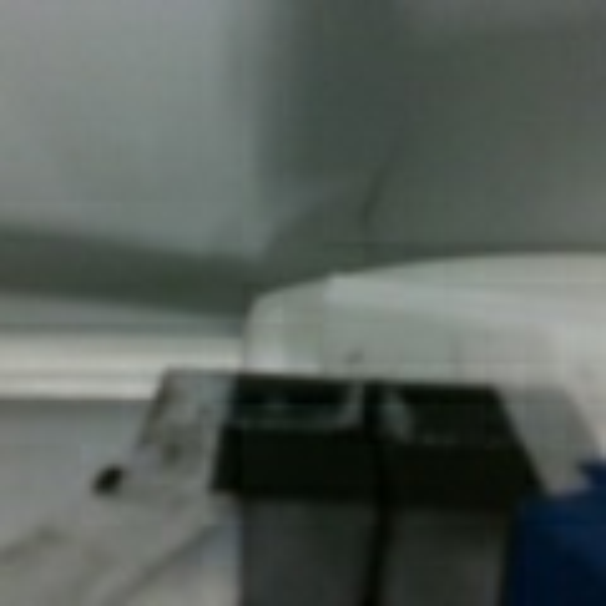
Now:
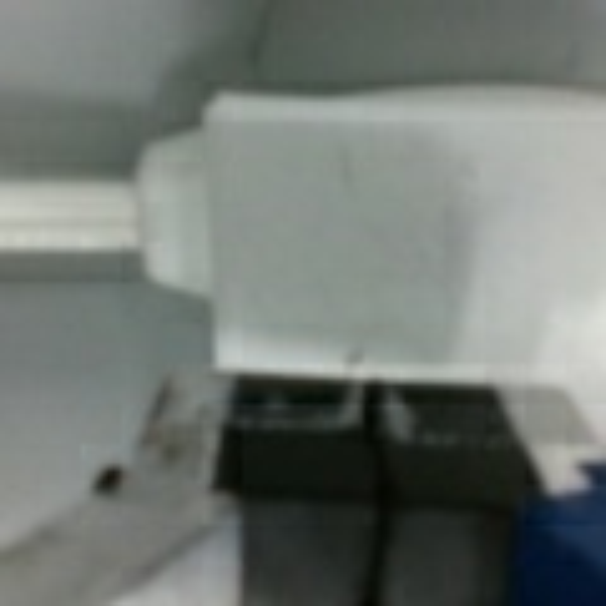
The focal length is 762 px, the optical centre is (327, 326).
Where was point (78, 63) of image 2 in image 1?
[200, 225]
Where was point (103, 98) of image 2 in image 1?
[220, 256]
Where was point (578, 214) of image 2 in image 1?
out of view
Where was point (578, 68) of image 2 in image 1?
out of view
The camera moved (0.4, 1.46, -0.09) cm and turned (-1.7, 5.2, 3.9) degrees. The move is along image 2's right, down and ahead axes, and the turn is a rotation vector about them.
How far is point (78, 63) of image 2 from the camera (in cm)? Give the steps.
Match in image 1: (200, 225)
Lens distortion: small
Corrected for the turn = (200, 225) rotated by (1.7, -5.2, -3.9) degrees = (119, 211)
Parallax in y = 211 − 63 = 148 px
Pixels from centre = 211 − 326 = -115 px
Depth = (focal length × move down − pixels from centre × move ahead) ÷ parallax = (762 × 1.46 − (-115) × (-0.09)) ÷ 148 = (1112.52 − 10.35) ÷ 148 = 1102.17 ÷ 148 = 7.4 cm
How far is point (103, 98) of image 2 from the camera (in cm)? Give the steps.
Match in image 1: (220, 256)
Lens distortion: small
Corrected for the turn = (220, 256) rotated by (1.7, -5.2, -3.9) degrees = (143, 242)
Parallax in y = 242 − 98 = 144 px
Pixels from centre = 242 − 326 = -84 px
Depth = (focal length × move down − pixels from centre × move ahead) ÷ parallax = (762 × 1.46 − (-84) × (-0.09)) ÷ 144 = (1112.52 − 7.56) ÷ 144 = 1104.96 ÷ 144 = 7.7 cm
